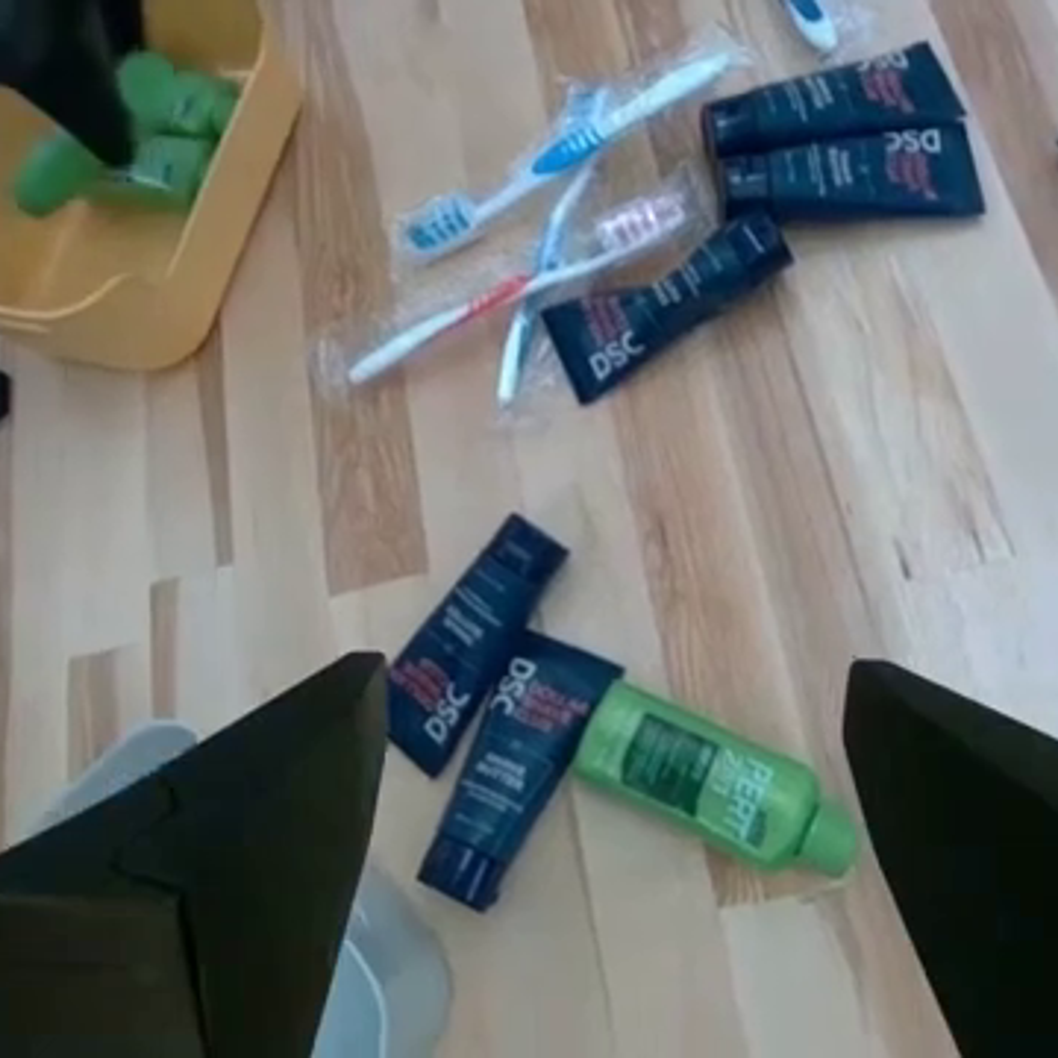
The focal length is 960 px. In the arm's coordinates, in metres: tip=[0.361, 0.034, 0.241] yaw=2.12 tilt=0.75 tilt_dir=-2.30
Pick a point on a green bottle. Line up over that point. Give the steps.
Green bottle: at (680, 765)
Where the gripper would land: (738, 816)
Error right in the image ≈ -0.018 m
Error up in the image ≈ 0.017 m
Image right, in the arm's axes = (cos(yaw), sin(yaw)) = (cos(2.12), sin(2.12)) = (-0.522, 0.853)
Image up, in the arm's axes = (-sin(yaw), cos(yaw)) = (-0.853, -0.522)
Move = error right * image right + error up * image up = -0.018 * (-0.522, 0.853) + 0.017 * (-0.853, -0.522) = (-0.005, -0.024) m
Target = tip + move = (0.361, 0.034) + (-0.005, -0.024) = (0.356, 0.010) m
Length of the move = sqrt((-0.005)^2 + (-0.024)^2) = 0.025 m
Lined up before moving (within 0.02 m)? 0.025 >= 0.02, so no
